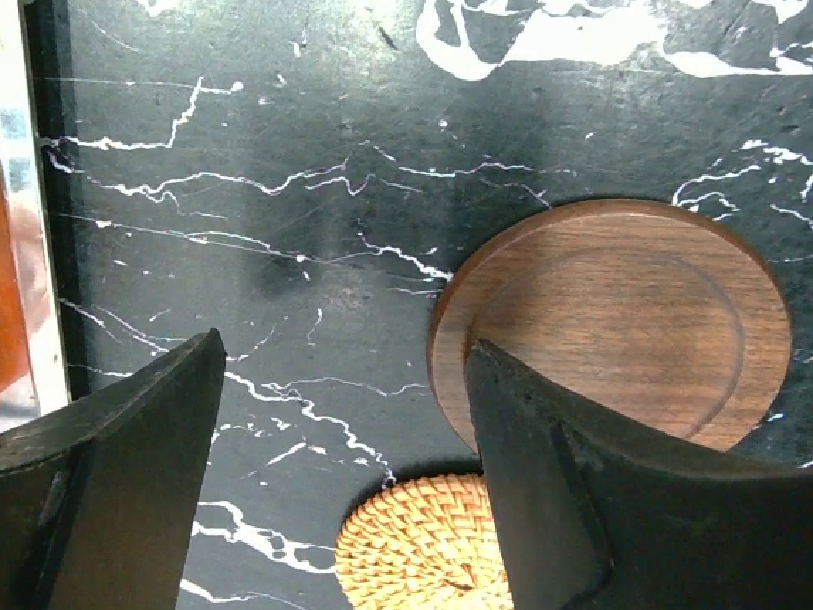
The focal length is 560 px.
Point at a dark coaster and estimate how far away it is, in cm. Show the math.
Pixel: (630, 318)
Edges: (432, 324), (791, 324)
Size in pixels = 791 - 432 = 359 px
Real size ≈ 8.6 cm
Depth = focal length * real size / size in pixels = 560 * 8.6 / 359 = 13.4 cm
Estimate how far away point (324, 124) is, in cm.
13.8
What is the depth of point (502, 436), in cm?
11.1
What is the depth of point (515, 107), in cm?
12.8
